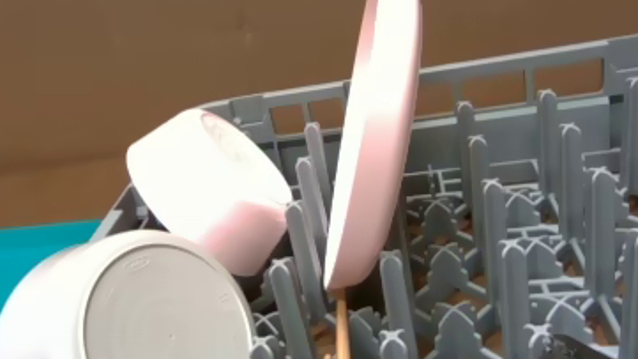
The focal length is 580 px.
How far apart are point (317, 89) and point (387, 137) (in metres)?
0.21

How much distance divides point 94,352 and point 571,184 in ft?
0.93

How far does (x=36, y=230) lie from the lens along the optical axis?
51.4 centimetres

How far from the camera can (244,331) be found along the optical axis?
26.6 centimetres

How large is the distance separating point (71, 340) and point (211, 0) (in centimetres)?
43.8

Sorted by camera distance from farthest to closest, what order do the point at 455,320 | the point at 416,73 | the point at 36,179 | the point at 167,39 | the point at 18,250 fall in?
the point at 36,179 > the point at 167,39 > the point at 18,250 > the point at 455,320 > the point at 416,73

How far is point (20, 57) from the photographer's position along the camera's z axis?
62.9 centimetres

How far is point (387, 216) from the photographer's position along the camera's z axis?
0.26 meters

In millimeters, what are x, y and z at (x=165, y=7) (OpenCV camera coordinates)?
(-161, -180, 580)

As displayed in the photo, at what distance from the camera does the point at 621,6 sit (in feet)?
1.76

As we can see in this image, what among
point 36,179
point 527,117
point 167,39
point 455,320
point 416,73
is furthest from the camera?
point 36,179

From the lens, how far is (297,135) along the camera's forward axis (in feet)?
1.56

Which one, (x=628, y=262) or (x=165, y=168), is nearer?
(x=628, y=262)

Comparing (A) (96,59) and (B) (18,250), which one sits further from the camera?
(A) (96,59)

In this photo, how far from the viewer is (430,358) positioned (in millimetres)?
311

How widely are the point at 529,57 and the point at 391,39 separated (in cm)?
20.6

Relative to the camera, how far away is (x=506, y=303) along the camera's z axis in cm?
27.6

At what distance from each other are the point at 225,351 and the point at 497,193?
0.15 m

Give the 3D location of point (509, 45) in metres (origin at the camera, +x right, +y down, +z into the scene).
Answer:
(0.181, -0.129, 0.566)

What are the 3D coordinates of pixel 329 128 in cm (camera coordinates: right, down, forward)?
(0.8, -4.3, 47.8)

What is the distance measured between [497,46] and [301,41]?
19.0 cm

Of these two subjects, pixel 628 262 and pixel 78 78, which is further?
pixel 78 78

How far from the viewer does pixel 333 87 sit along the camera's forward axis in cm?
45.1
